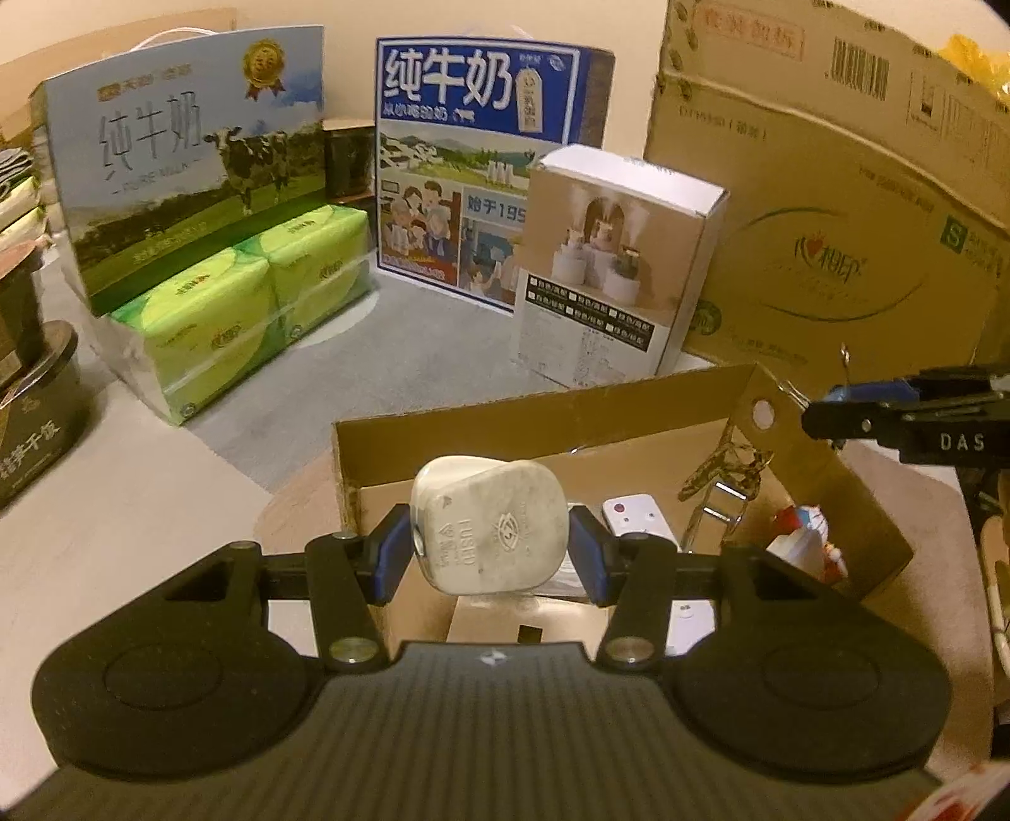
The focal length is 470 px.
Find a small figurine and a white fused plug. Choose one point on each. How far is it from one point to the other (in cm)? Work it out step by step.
Small figurine: pixel (805, 537), depth ~ 22.7 cm
White fused plug: pixel (490, 528), depth ~ 13.9 cm
Offset in the image plane ~ 19.2 cm
Depth offset = 22.7 - 13.9 = 8.8 cm
Distance = sqrt(offset in the image plane**2 + depth offset**2) = sqrt(19.2**2 + 8.8**2) = 21.1 cm
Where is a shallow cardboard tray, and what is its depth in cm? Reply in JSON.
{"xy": [455, 424], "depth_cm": 29.0}
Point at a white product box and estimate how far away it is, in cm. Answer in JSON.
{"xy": [616, 266], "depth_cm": 31.9}
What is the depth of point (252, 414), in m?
0.347
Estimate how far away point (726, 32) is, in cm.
27.4
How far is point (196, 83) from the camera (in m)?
0.253
